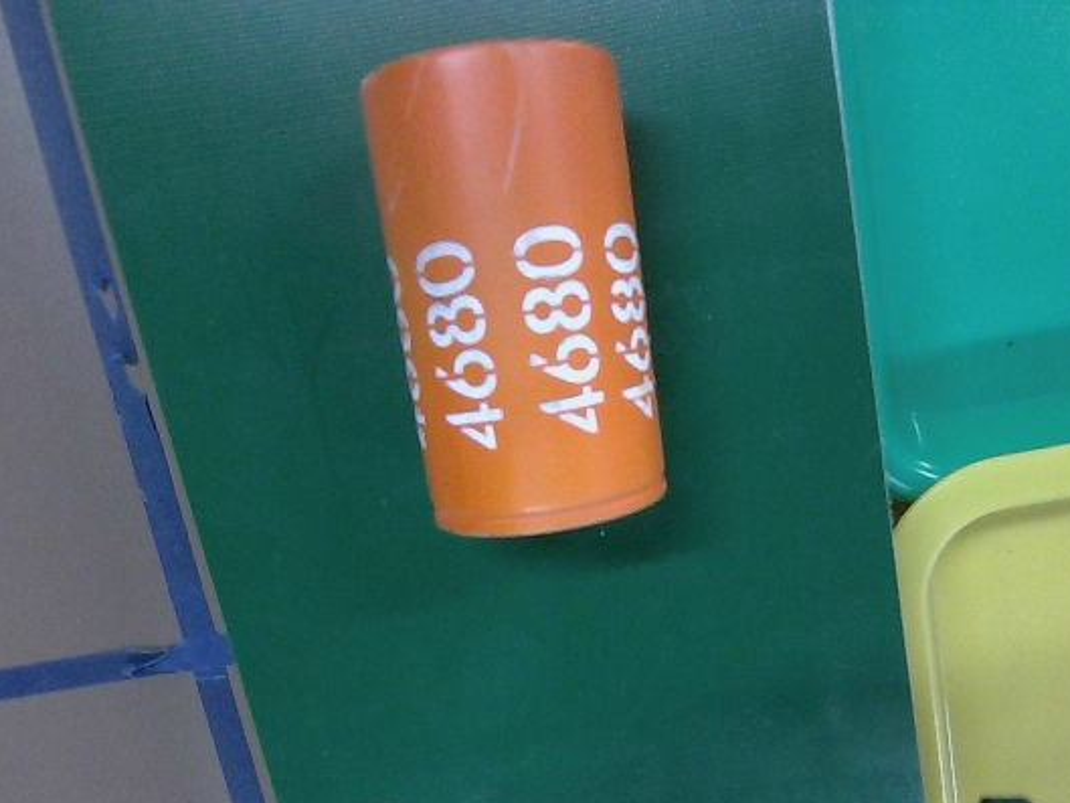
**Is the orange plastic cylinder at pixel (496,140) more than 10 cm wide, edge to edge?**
No

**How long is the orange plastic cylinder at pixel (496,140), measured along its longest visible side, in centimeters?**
Approx. 7.7 cm

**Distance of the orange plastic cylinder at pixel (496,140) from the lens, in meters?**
Approx. 0.147 m

